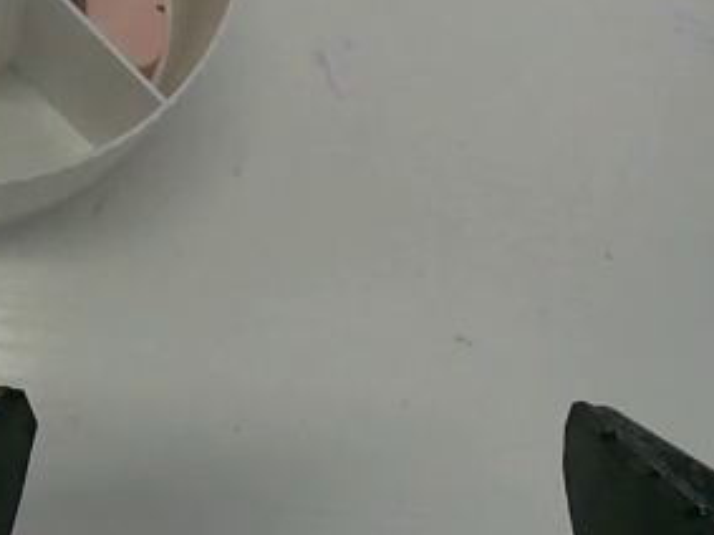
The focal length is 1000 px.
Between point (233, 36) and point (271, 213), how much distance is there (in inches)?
2.52

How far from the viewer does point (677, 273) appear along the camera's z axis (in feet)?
1.386

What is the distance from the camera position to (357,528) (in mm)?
348

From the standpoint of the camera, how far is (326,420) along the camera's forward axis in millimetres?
348

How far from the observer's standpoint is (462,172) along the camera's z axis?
0.385m

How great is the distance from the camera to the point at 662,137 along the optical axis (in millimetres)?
428

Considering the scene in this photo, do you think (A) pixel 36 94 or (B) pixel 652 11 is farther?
(B) pixel 652 11

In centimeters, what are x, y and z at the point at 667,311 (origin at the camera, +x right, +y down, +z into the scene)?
(13.0, 1.9, 41.7)

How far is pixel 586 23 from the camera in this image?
419 mm

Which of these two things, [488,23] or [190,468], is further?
[488,23]

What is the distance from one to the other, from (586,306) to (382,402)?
0.099 meters

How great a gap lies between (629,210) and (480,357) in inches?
3.76

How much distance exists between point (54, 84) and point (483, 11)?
18.6 centimetres

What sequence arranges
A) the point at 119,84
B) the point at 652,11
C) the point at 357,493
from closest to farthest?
the point at 119,84, the point at 357,493, the point at 652,11

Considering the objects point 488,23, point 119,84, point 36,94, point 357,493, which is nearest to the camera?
point 119,84

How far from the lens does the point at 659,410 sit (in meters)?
0.410

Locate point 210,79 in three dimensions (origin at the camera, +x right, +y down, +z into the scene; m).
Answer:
(-0.051, -0.065, 0.347)

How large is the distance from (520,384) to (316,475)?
9.1 cm

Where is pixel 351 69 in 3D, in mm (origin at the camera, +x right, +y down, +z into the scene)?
(-2, -73, 370)

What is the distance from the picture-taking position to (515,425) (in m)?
0.380

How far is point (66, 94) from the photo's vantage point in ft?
0.920

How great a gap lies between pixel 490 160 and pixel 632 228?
7.1 cm

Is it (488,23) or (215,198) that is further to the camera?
(488,23)
